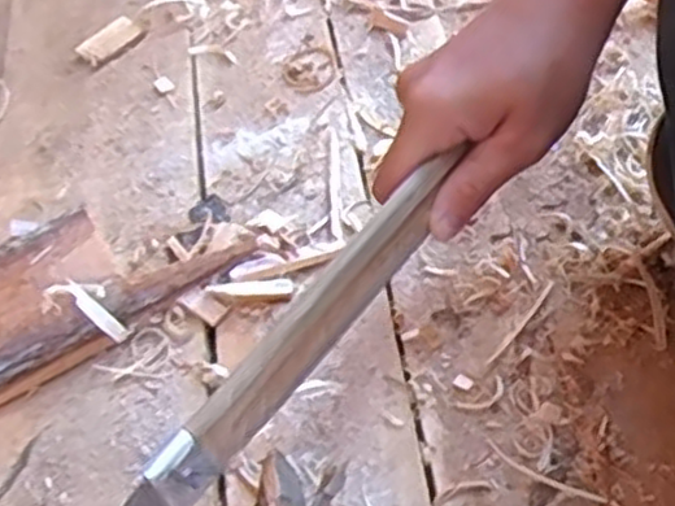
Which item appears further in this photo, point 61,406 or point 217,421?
point 61,406

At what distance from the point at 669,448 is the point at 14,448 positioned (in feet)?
1.00

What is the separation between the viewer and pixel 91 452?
1.393ft

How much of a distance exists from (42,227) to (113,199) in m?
0.04

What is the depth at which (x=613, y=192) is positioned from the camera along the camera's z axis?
47.6 centimetres

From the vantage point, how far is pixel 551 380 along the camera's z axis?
413 millimetres

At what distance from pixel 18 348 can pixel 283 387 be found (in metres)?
0.18

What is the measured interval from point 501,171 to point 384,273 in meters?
0.07

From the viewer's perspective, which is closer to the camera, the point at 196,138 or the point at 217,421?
the point at 217,421

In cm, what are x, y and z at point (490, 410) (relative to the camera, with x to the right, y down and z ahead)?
(7.3, 7.4, 41.0)

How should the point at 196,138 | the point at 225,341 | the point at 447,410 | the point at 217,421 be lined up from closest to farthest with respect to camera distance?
the point at 217,421 → the point at 447,410 → the point at 225,341 → the point at 196,138

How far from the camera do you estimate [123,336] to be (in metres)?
0.45

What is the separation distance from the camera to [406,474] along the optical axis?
39.6 centimetres

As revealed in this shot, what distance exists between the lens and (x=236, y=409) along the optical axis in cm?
30.7

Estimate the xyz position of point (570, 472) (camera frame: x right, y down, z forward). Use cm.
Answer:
(10.5, 9.9, 38.6)

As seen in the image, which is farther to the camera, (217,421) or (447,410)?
(447,410)

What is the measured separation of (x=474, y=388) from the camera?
418 millimetres

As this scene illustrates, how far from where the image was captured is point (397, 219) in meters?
0.35

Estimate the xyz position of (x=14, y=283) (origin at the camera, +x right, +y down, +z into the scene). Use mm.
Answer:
(-161, 15, 465)

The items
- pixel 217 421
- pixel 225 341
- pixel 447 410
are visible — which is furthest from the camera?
pixel 225 341

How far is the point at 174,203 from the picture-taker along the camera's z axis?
0.51 m

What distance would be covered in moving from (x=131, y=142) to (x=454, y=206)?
24.9cm

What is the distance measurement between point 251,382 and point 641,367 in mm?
204
